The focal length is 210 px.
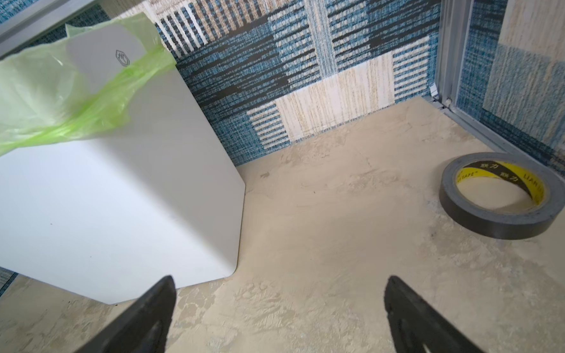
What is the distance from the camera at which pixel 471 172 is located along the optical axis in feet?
0.994

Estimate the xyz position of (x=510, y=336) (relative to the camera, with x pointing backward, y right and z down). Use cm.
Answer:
(-20.2, 20.8, 13.7)

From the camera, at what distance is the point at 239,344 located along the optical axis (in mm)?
277

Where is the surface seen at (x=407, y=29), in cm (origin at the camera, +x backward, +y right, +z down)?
(-40.3, 23.6, -26.2)

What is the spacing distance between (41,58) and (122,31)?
0.360ft

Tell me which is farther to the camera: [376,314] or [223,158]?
[223,158]

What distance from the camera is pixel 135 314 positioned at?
0.073 m

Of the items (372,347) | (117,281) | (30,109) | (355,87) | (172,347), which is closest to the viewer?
(30,109)

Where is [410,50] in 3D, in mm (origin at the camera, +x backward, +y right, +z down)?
(-426, 256, -236)

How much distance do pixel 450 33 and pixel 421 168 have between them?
0.250m

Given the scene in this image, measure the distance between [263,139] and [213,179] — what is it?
216 mm

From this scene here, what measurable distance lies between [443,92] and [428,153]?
0.614 ft

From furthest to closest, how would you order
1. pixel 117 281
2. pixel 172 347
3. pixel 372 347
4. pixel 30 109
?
pixel 117 281 > pixel 172 347 > pixel 372 347 > pixel 30 109

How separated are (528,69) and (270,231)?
44.1 centimetres

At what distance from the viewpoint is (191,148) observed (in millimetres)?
302

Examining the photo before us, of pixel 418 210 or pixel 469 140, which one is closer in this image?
pixel 418 210

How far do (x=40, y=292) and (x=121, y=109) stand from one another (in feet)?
1.948

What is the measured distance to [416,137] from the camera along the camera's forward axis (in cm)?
39.6

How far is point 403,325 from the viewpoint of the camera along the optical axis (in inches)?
3.31

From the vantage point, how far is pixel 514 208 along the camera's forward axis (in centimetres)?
26.6

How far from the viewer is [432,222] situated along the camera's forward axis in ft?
0.951

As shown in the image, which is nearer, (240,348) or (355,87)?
(240,348)

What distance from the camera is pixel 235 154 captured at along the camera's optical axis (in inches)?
21.73
